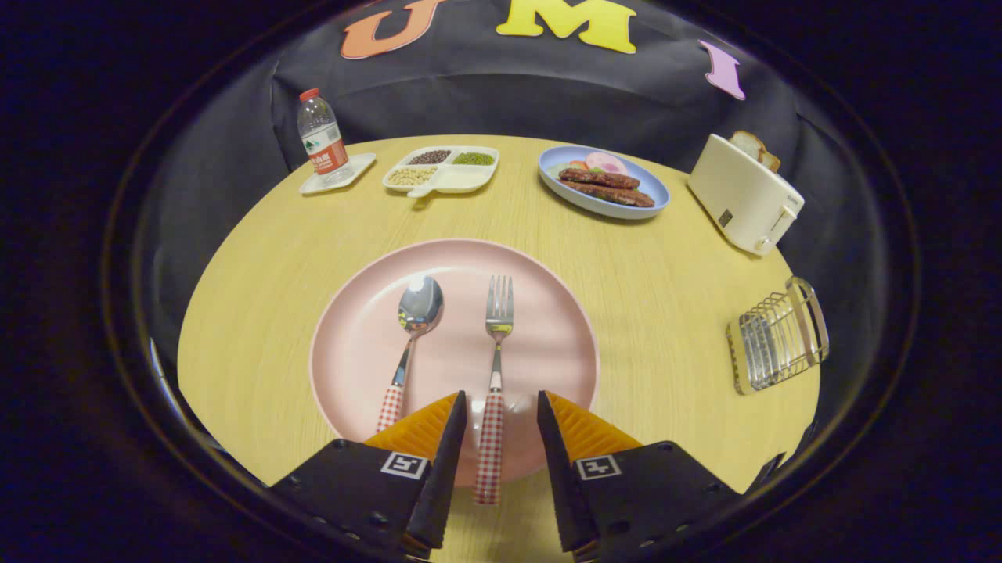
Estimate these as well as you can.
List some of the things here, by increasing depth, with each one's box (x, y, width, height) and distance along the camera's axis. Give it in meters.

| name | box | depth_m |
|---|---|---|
| pink plate | [310, 239, 290, 248] | 0.163 |
| spoon with checkered handle | [376, 276, 67, 156] | 0.182 |
| fork with checkered handle | [474, 276, 40, 228] | 0.194 |
| grilled sausage | [561, 180, 93, 27] | 0.266 |
| grilled sausage | [560, 168, 80, 22] | 0.284 |
| white divided tray | [383, 145, 116, 53] | 0.302 |
| blue plate | [539, 145, 130, 75] | 0.333 |

